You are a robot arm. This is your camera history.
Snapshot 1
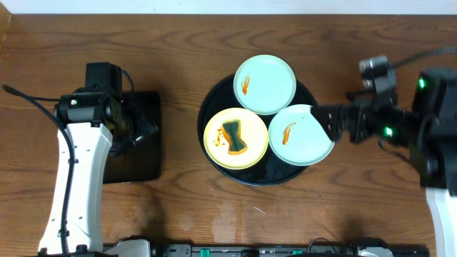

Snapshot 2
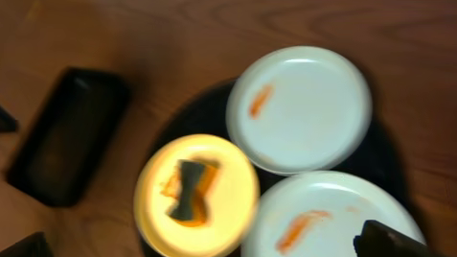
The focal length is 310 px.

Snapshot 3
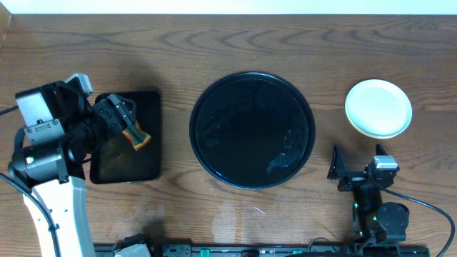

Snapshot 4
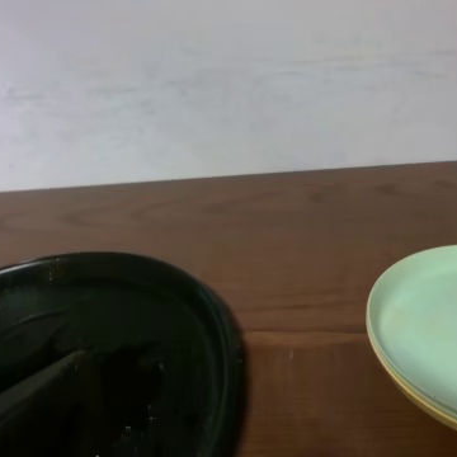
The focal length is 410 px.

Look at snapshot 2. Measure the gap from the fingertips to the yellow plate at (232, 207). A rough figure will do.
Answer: 14 inches
